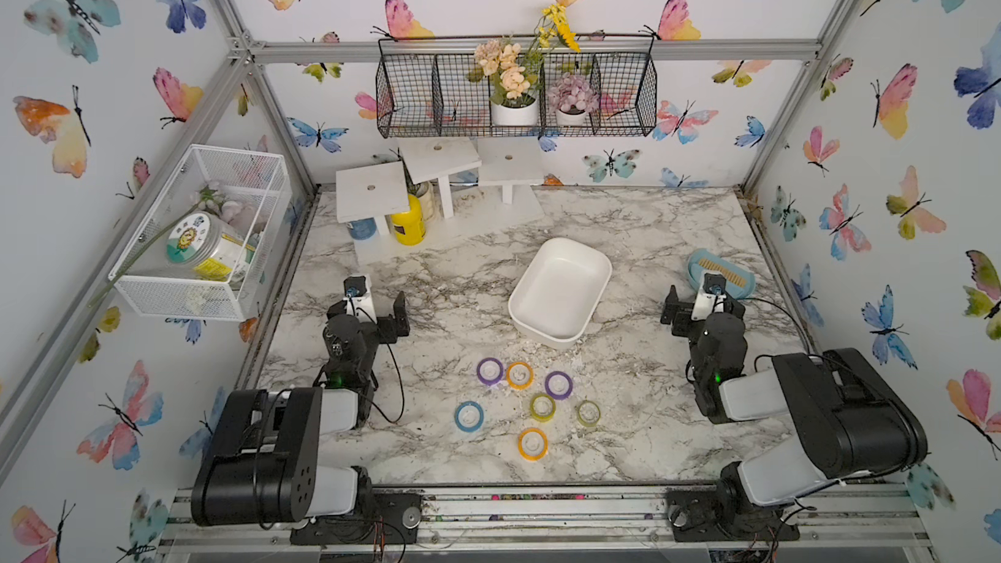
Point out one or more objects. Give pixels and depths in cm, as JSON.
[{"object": "pale green tape roll", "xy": [588, 411], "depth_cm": 86.4}, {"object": "white storage box", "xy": [559, 295], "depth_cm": 102.2}, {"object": "teal brush dish", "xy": [739, 281], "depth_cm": 103.9}, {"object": "yellow bottle", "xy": [408, 228], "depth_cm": 104.3}, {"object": "white pot purple flowers", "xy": [573, 96], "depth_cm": 88.9}, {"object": "blue tape roll", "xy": [458, 422], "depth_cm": 85.0}]
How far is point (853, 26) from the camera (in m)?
0.901
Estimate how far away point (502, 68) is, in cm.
82.4
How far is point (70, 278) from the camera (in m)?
0.583
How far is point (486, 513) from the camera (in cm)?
76.4
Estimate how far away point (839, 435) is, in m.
0.451
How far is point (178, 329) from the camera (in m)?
0.817
